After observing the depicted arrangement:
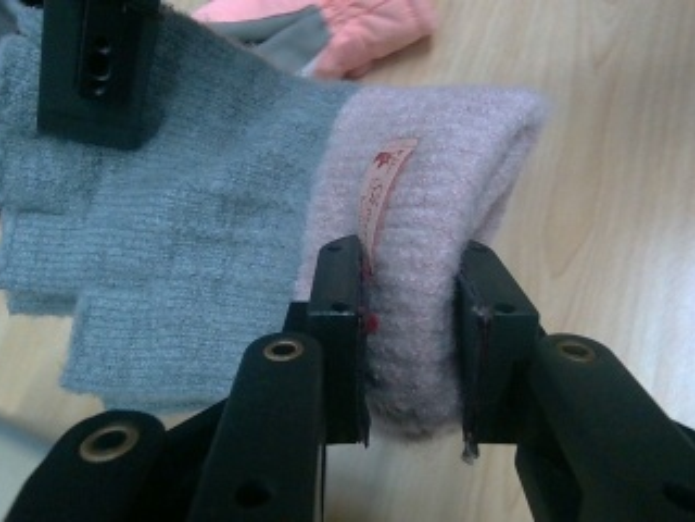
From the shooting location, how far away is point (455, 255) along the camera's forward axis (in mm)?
89

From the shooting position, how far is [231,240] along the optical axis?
0.125 meters

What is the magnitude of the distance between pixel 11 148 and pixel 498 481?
220mm

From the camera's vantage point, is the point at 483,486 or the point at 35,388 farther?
the point at 35,388

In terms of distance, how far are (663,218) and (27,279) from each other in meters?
0.259

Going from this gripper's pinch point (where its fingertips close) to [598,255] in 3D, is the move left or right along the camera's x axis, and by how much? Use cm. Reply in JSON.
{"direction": "right", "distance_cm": 11.0}

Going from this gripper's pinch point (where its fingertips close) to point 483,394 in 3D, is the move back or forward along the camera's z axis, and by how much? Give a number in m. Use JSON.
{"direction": "back", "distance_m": 0.036}

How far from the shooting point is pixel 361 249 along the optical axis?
0.096 meters

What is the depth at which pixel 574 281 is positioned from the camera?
0.742 feet

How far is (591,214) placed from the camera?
9.23 inches

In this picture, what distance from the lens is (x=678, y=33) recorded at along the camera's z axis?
0.822 feet

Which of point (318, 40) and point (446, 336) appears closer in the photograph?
point (446, 336)

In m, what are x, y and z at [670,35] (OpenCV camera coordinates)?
(0.177, -0.123, 0.252)

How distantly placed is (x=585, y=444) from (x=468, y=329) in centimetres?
2.8

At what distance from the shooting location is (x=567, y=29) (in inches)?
10.97

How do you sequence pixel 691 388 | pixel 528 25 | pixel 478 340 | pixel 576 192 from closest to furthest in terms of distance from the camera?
pixel 478 340 < pixel 691 388 < pixel 576 192 < pixel 528 25

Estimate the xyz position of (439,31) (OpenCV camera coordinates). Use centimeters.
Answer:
(6.2, -15.5, 31.6)

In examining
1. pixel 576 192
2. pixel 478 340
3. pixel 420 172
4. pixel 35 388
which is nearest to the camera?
pixel 478 340

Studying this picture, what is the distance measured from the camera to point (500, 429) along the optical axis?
0.259 feet

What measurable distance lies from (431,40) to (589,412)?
0.310 meters

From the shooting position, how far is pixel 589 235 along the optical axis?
231mm

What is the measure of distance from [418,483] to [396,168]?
0.175 metres

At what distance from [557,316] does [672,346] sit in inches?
1.89

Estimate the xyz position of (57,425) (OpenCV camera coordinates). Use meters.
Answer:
(-0.197, 0.112, 0.323)

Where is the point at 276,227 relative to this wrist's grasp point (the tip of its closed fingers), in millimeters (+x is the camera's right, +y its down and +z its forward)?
(-31, -16, 11)

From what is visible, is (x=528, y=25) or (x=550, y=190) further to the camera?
(x=528, y=25)

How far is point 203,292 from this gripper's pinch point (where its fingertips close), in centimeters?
5.0
